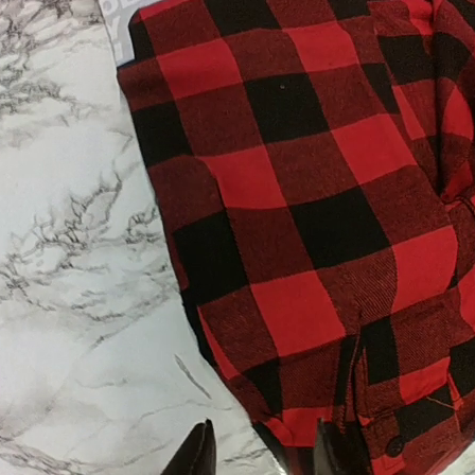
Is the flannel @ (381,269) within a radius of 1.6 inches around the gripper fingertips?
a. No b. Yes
a. No
